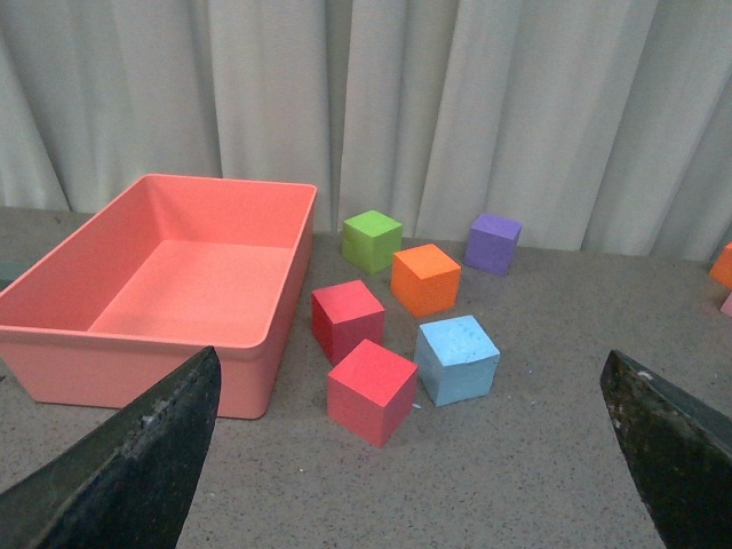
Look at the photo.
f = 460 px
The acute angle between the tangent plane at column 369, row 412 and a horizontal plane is 89°.
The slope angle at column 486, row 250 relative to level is 90°.
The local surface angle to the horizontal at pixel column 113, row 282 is 87°.
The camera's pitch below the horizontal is 33°.
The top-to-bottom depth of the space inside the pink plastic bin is 100 mm.
